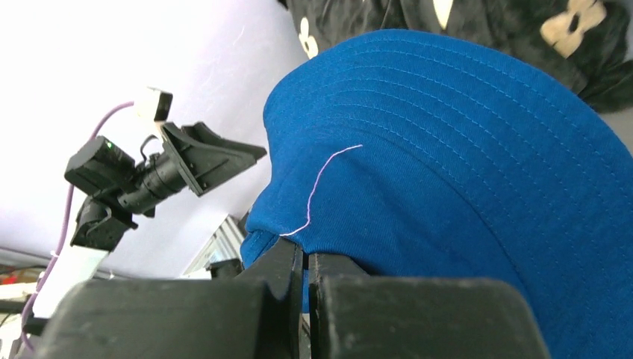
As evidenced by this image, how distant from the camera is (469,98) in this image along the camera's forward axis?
14.6cm

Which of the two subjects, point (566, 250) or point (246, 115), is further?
point (246, 115)

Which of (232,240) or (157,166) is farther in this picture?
(232,240)

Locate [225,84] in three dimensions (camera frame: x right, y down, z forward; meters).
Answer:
(-0.221, -0.249, 0.814)

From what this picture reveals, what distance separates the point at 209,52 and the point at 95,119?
29.3 centimetres

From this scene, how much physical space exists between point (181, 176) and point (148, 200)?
0.066 metres

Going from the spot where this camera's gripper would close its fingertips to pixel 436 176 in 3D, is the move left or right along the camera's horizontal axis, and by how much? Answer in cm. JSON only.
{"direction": "right", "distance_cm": 5.4}

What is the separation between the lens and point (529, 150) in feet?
0.436

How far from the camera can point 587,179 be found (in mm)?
127

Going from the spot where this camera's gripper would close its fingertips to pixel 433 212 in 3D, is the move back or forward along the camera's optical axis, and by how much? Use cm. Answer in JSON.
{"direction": "back", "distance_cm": 2.5}

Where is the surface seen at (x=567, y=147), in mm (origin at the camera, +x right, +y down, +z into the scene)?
(104, -15, 130)

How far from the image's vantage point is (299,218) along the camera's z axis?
119mm

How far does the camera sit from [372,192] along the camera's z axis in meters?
0.124

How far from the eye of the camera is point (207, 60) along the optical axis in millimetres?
767

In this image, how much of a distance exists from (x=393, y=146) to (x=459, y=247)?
5.0 cm

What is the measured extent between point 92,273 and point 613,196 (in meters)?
0.624

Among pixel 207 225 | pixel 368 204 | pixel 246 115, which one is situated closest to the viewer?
pixel 368 204

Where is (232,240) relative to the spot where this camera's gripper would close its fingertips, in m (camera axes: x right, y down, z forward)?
(-0.227, 0.145, 0.779)

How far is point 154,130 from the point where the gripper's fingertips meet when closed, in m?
0.355

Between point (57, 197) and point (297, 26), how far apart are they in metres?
0.676

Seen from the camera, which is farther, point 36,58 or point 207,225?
point 207,225

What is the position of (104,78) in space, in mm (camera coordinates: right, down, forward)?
(-440, -221, 677)

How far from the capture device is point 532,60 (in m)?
0.449

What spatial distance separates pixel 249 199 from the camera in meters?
1.010

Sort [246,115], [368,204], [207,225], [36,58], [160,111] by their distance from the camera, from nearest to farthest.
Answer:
[368,204], [160,111], [36,58], [246,115], [207,225]

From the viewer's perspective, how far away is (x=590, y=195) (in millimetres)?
127
